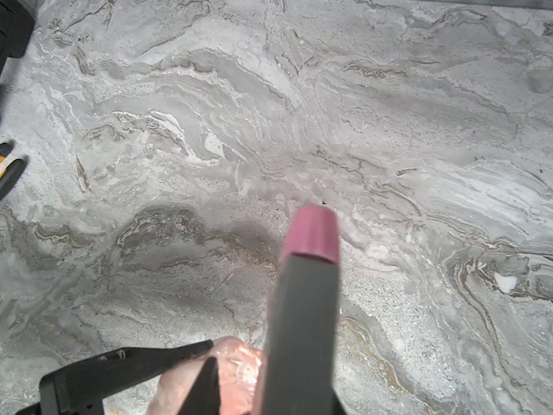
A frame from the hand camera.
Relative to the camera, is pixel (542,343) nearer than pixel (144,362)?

Nope

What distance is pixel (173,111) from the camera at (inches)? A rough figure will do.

About 16 in from the camera.

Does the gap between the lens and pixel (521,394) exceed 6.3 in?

Yep

